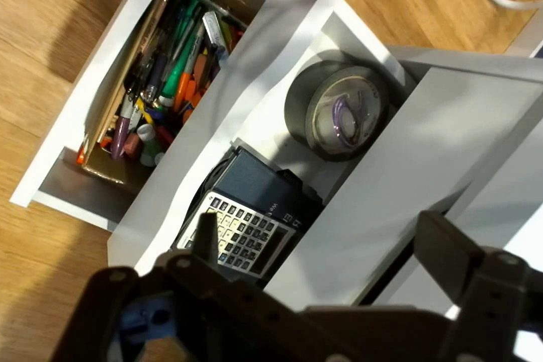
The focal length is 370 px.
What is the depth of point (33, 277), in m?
0.889
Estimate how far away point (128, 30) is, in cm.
34.7
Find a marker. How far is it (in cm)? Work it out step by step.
Location: (185, 77)
Edge pixels: (174, 111), (202, 25)
Apparent span = sqrt((202 - 174)^2 + (111 - 25)^2) = 90 px
Actual span ≈ 10.6 cm
Depth = focal length * actual span / apparent span = 370 * 10.6 / 90 = 43.6 cm
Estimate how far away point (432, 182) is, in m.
0.272
